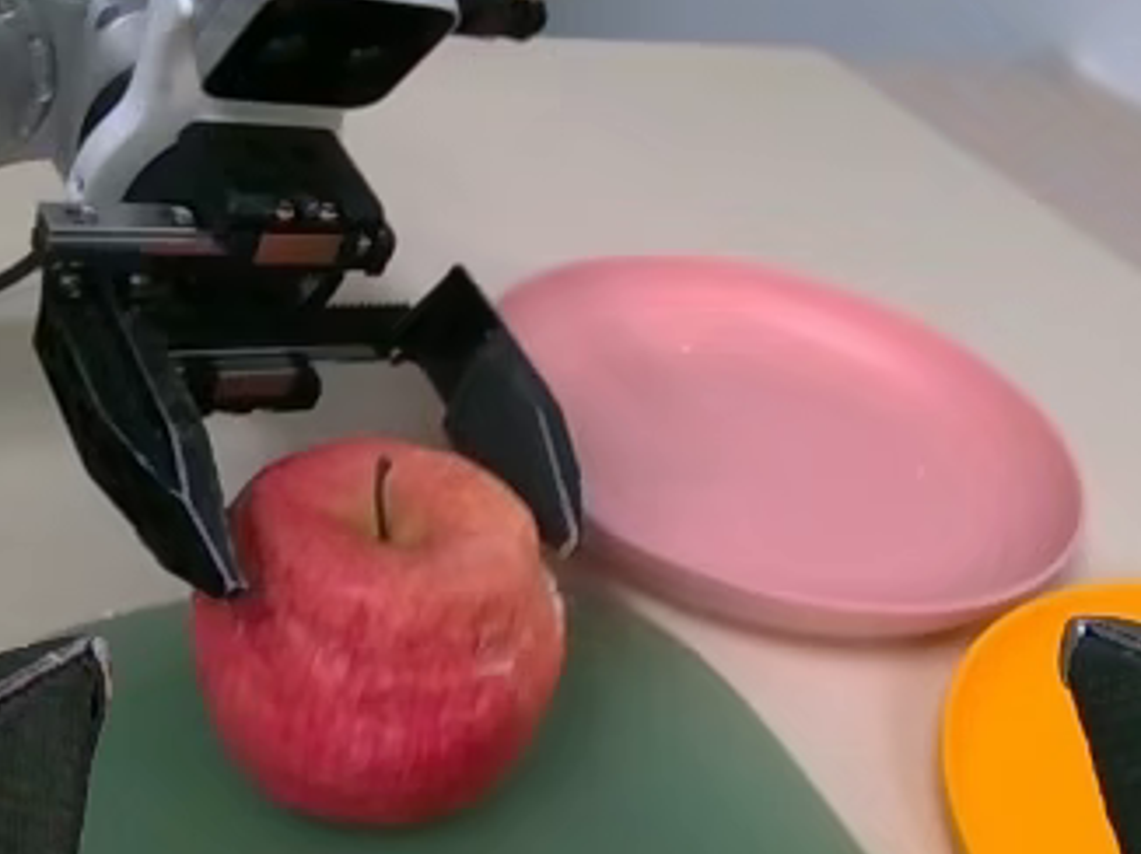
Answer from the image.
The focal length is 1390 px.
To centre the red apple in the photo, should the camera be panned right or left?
left

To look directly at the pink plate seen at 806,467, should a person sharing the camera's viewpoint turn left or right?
right

